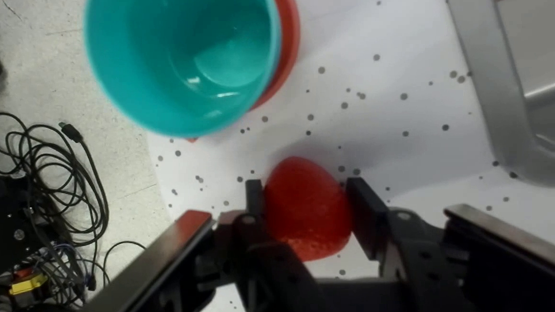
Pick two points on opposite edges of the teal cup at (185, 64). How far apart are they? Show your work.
Actual size ≈ 4.8 cm
Edge pixels: (90, 64), (277, 64)
Apparent size = 277 - 90 = 187 px
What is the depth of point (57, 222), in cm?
88.9
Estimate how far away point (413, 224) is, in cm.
12.1
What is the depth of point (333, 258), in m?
0.188
